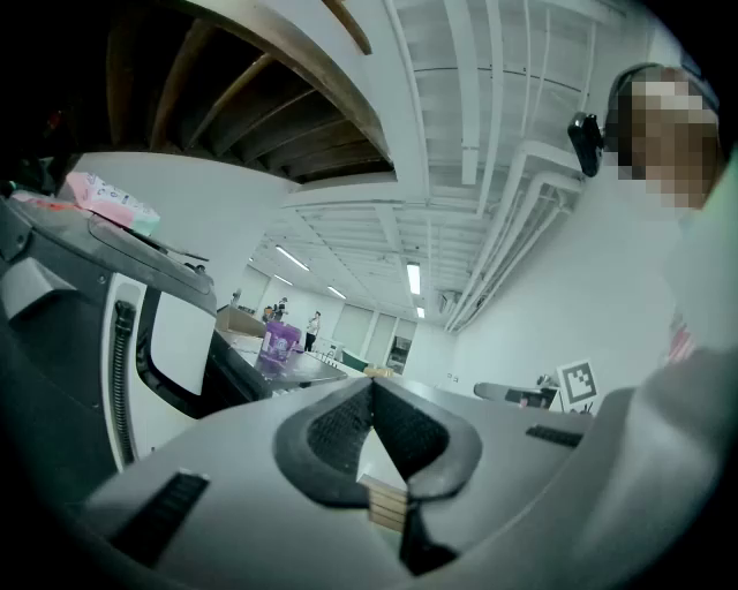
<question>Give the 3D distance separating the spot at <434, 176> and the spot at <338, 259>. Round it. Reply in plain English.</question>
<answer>Roughly 2.9 meters.</answer>
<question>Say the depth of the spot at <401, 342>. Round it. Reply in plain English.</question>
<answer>It's roughly 5.0 meters from the lens.</answer>
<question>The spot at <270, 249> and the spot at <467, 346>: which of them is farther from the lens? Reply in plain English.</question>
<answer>the spot at <270, 249></answer>
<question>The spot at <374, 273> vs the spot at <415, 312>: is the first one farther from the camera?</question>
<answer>no</answer>
